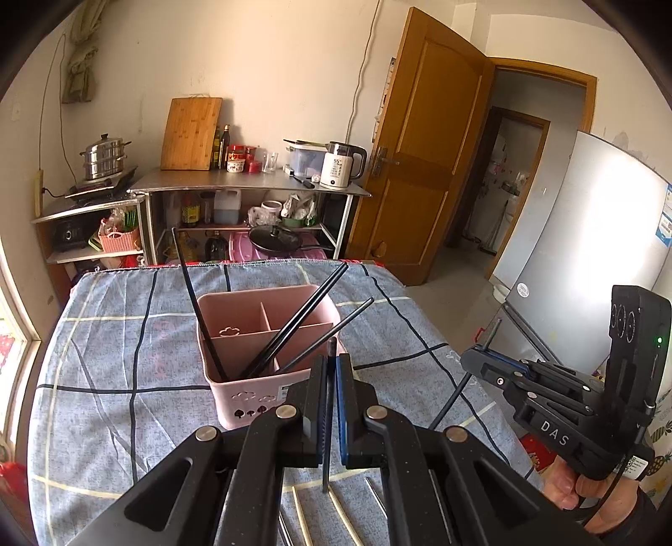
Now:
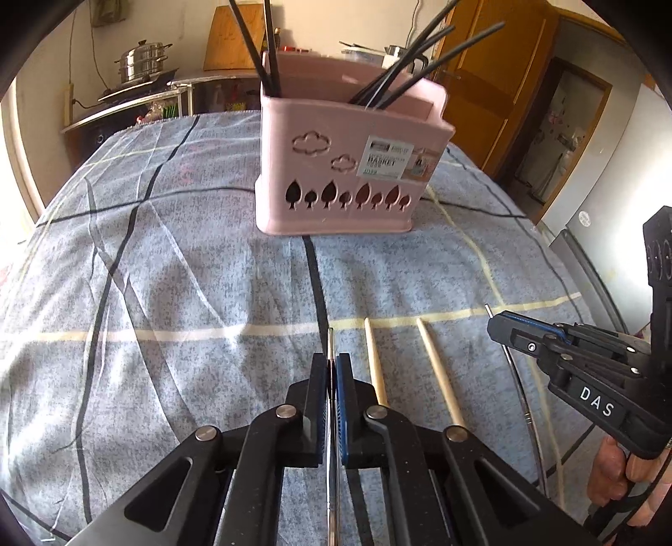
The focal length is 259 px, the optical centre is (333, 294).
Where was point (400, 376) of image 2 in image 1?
[314, 513]
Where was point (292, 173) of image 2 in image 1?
[235, 407]
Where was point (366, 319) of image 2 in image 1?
[293, 486]
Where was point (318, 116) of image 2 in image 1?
[243, 386]
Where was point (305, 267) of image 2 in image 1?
hidden
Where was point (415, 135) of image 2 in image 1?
hidden
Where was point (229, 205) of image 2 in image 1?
[197, 405]
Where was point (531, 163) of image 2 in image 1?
[477, 219]
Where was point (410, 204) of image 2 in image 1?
hidden
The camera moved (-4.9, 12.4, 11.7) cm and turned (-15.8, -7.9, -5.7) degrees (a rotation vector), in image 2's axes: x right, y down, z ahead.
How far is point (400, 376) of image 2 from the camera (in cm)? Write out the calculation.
In image 1: (314, 513)
Lens distortion: too large to triangulate
Depth by eye ~ 14.8 cm
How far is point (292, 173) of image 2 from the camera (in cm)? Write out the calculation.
In image 1: (235, 407)
Lens distortion: too large to triangulate
Depth by eye ~ 16.5 cm
